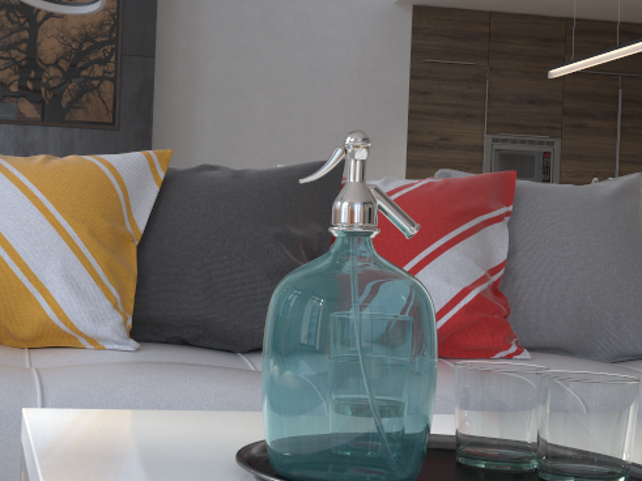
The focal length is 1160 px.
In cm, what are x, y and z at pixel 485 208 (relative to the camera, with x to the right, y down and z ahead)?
(35, -7, 252)

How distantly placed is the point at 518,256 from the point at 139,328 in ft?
2.76

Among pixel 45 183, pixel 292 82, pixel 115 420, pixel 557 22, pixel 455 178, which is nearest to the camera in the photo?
pixel 115 420

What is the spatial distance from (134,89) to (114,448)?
22.5 ft

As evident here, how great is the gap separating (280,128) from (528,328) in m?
5.88

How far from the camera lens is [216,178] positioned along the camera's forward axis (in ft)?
7.86

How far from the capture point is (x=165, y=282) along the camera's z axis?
2.25m

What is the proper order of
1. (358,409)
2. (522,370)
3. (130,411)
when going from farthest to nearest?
(130,411) → (522,370) → (358,409)

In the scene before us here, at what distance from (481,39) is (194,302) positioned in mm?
6797

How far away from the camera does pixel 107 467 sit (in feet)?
2.88

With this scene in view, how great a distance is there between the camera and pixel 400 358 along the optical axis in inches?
32.4

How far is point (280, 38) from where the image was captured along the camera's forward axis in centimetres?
825

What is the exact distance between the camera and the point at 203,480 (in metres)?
0.85

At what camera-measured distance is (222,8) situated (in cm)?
813

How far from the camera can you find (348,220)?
0.86 metres

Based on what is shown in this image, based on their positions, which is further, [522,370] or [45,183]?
[45,183]

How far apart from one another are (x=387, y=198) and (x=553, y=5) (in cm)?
796

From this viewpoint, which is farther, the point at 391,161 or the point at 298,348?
the point at 391,161

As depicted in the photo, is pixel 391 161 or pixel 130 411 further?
pixel 391 161

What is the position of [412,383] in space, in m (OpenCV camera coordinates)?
(0.06, 0.10, 0.83)

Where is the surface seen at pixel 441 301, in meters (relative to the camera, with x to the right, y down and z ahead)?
(0.24, 0.12, 2.36)

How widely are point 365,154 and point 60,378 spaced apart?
96 cm

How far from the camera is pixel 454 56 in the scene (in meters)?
8.62
